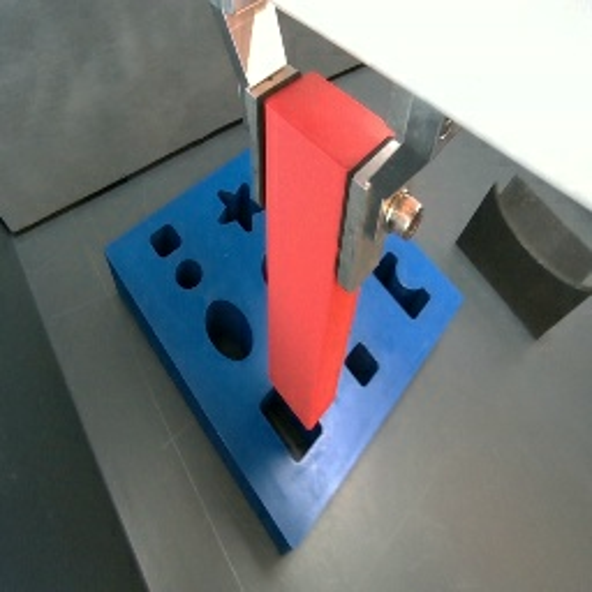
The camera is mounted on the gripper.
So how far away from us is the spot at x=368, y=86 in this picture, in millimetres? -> 536
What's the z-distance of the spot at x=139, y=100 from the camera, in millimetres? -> 384
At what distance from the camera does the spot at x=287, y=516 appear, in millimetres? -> 238
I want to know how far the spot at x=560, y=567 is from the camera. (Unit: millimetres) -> 304
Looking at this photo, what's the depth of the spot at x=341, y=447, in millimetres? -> 263
